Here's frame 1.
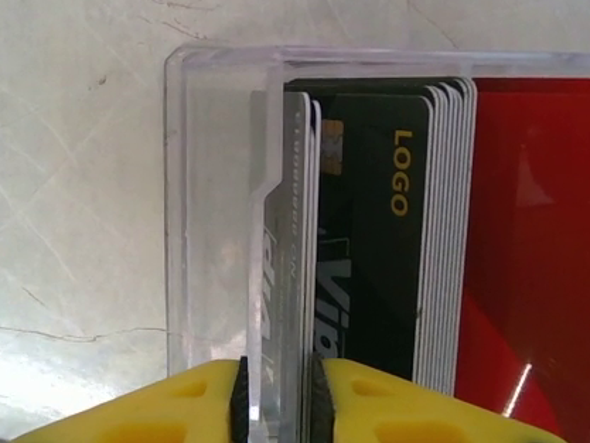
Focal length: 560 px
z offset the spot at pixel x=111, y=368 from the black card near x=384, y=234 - 0.047m
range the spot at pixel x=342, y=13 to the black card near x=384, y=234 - 0.068m
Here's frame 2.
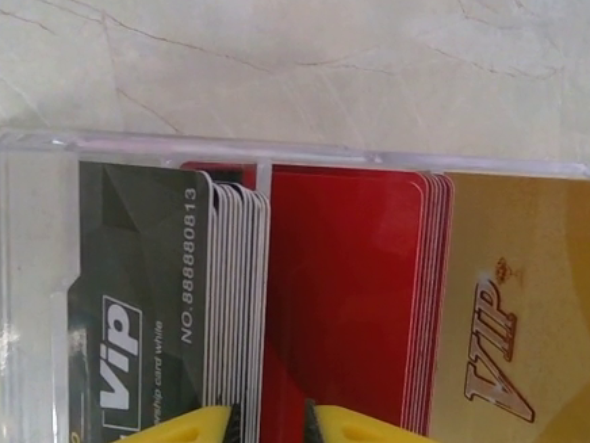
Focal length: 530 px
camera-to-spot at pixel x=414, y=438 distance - 0.076m
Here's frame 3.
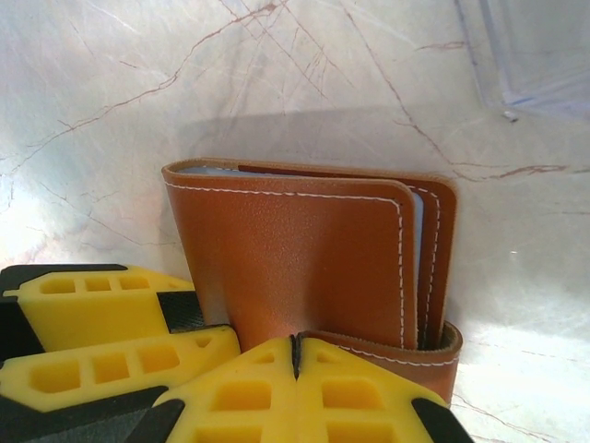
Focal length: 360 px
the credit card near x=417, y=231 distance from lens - 0.078m
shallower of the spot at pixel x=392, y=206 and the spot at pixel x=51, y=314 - the spot at pixel x=392, y=206
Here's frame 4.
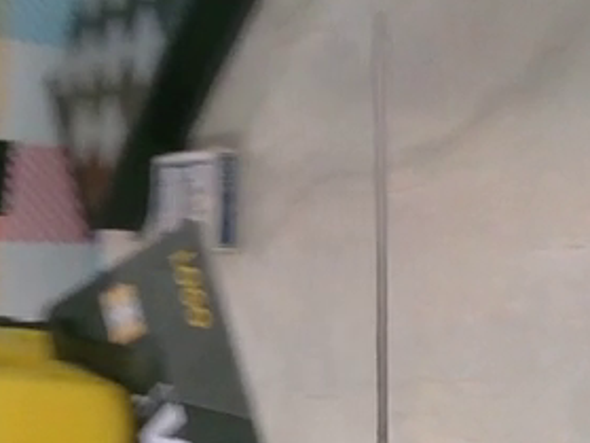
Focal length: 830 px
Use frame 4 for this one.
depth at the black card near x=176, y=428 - 0.164m
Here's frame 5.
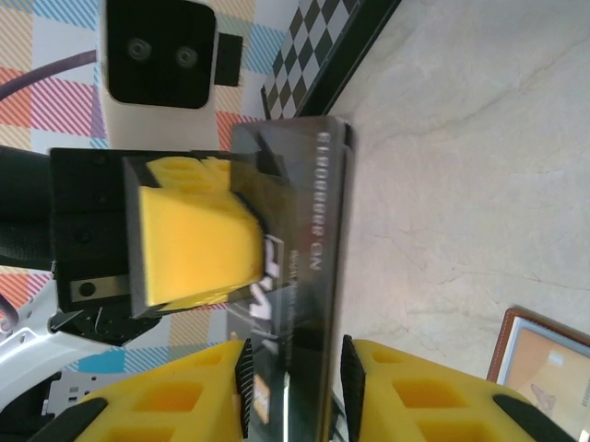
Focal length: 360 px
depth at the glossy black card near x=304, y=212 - 0.085m
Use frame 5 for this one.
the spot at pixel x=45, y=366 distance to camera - 0.291m
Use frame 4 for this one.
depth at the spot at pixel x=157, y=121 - 0.583m
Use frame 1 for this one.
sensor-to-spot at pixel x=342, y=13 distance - 0.140m
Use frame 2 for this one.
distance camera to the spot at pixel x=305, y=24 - 0.149m
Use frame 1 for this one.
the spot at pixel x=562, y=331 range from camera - 0.107m
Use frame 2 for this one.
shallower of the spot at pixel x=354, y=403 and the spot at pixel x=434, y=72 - the spot at pixel x=354, y=403
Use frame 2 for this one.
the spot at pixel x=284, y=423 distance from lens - 0.093m
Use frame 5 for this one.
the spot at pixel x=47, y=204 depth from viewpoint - 0.194m
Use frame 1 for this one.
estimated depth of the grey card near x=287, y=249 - 0.092m
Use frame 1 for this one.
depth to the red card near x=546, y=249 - 0.105m
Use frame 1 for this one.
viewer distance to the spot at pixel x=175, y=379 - 0.082m
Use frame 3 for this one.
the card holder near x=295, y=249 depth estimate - 0.090m
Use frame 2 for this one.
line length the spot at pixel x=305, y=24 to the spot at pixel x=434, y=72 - 0.046m
